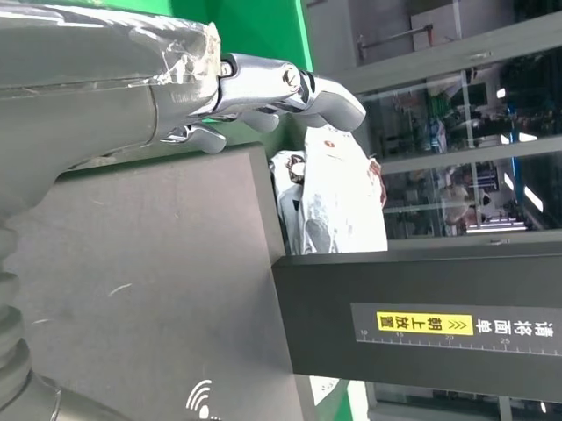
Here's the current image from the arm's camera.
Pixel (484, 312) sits 37.6 centimeters from the camera.
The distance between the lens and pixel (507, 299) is 36.4 centimeters.
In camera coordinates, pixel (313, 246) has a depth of 52.6 centimeters.
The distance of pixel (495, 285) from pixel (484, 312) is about 3.1 centimeters.
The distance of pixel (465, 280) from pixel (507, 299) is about 3.9 centimeters.
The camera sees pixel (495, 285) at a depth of 36.6 centimeters.
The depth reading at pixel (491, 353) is 38.2 centimeters.
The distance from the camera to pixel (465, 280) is 37.6 centimeters.
